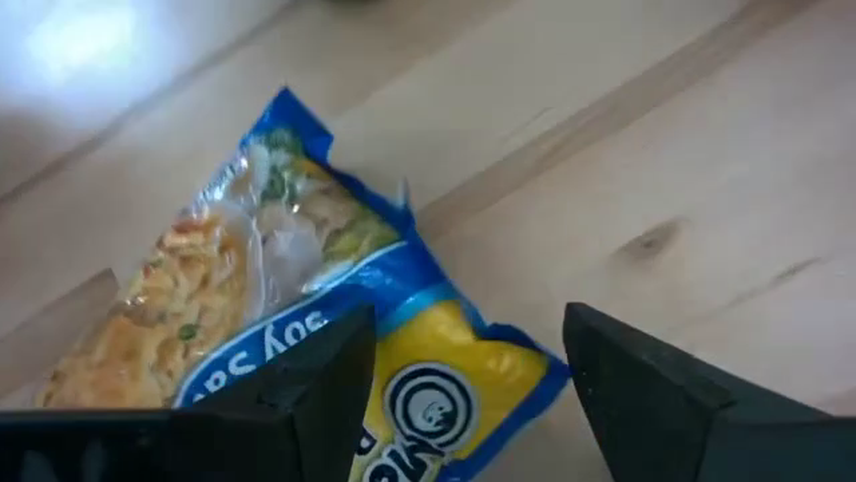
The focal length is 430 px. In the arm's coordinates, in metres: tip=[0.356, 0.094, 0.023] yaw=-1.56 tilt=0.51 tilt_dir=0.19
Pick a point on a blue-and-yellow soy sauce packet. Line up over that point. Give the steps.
Blue-and-yellow soy sauce packet: at (417, 338)
Going straight down, the gripper lands at: (471, 320)
Gap right in the image: about -0.012 m
Gap up in the image: about -0.004 m
Image right, in the arm's axes = (cos(yaw), sin(yaw)) = (cos(-1.56), sin(-1.56)) = (0.011, -1.000)
Image up, in the arm's axes = (-sin(yaw), cos(yaw)) = (1.000, 0.011)
Move = gap right * image right + gap up * image up = -0.012 * (0.011, -1.000) + (-0.004) * (1.000, 0.011) = (-0.004, 0.012) m
Goal = tip + move = (0.356, 0.094) + (-0.004, 0.012) = (0.352, 0.106) m
Distance to move = sqrt((-0.004)^2 + 0.012^2) = 0.013 m
Lined up already (within 0.02 m)? 0.013 < 0.02, so yes
